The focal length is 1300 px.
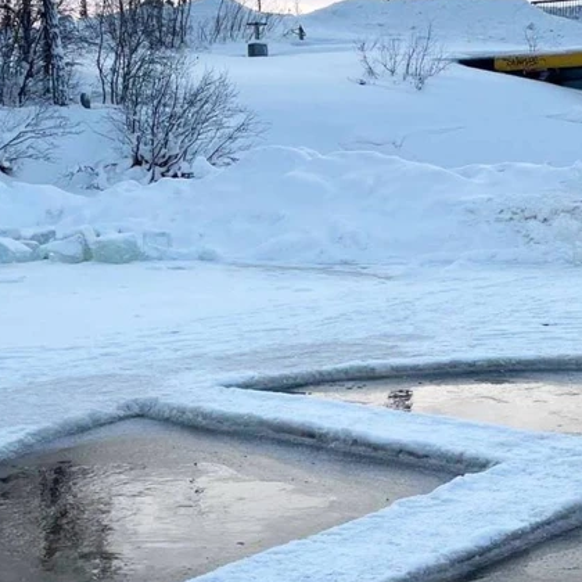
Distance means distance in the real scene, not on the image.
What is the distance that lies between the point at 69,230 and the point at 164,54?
898 centimetres

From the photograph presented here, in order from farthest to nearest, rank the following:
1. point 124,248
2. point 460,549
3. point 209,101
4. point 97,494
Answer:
point 209,101 > point 124,248 > point 97,494 > point 460,549

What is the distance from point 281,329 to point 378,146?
14.6 metres

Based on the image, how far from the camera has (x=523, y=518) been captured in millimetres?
4900

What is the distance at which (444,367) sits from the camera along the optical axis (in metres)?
8.31

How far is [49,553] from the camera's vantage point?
499 centimetres

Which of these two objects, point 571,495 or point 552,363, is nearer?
point 571,495

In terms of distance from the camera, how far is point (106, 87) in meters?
27.5

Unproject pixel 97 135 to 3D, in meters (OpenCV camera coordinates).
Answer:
(-3.39, -2.76, 23.31)

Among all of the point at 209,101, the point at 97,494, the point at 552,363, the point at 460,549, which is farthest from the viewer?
the point at 209,101

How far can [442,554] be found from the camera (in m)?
4.53

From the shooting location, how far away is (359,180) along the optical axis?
16696 mm

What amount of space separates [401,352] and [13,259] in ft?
22.7

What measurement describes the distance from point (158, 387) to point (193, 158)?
554 inches

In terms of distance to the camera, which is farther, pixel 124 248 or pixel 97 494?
pixel 124 248

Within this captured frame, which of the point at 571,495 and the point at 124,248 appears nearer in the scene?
the point at 571,495

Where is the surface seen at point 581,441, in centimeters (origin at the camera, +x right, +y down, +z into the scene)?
(136, 71, 605)

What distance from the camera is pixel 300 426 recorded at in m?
6.56

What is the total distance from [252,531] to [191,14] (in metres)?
55.2

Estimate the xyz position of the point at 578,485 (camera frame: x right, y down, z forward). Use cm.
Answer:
(118, 80, 531)

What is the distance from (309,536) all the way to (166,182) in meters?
12.7

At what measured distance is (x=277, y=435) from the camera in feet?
21.8

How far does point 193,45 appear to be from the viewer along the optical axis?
4366 centimetres
